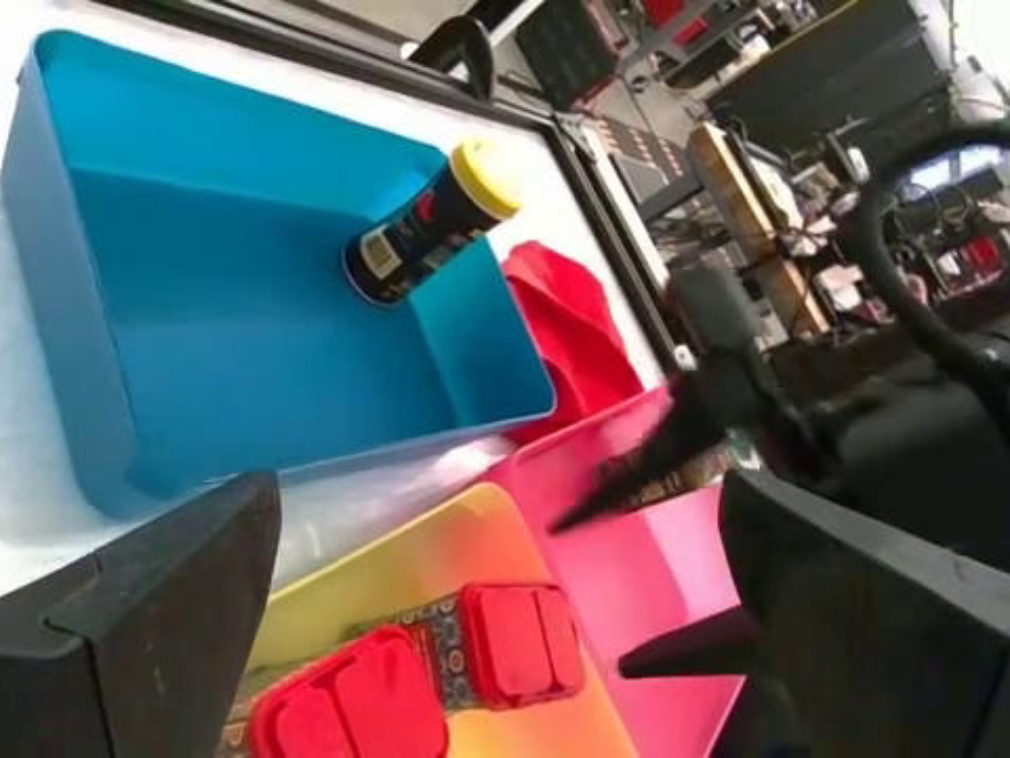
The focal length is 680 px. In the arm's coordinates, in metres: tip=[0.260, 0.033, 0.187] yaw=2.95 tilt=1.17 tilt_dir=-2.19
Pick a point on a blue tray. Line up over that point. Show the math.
Blue tray: pixel (194, 188)
Going straight down, the gripper lands at: (59, 702)
Gap right in the picture ≈ -0.016 m (as if seen from straight overhead; perspective puts the point's pixel right of the landing spot)
Gap up in the picture ≈ 0.250 m
Picture right, in the arm's axes = (cos(yaw), sin(yaw)) = (cos(2.95), sin(2.95)) = (-0.982, 0.190)
Picture up, in the arm's axes = (-sin(yaw), cos(yaw)) = (-0.190, -0.982)
Move = gap right × picture right + gap up × picture up = -0.016 × (-0.982, 0.190) + 0.250 × (-0.190, -0.982) = (-0.032, -0.249) m
Target = tip + move = (0.260, 0.033) + (-0.032, -0.249) = (0.228, -0.216) m
Length of the move = √((-0.032)² + (-0.249)²) = 0.251 m
Lined up to begin with (within 0.02 m)? 0.251 ≥ 0.02, so no
